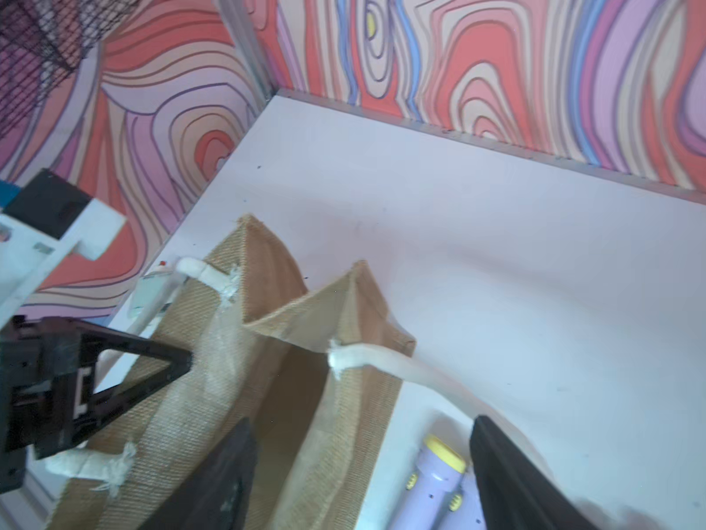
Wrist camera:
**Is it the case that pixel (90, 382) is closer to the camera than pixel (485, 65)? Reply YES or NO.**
YES

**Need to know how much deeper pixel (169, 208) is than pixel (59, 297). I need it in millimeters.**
94 mm

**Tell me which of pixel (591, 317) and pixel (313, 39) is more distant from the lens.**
pixel (313, 39)

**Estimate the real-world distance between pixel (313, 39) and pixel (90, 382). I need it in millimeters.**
571 mm

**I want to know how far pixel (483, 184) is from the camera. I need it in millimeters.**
472 mm

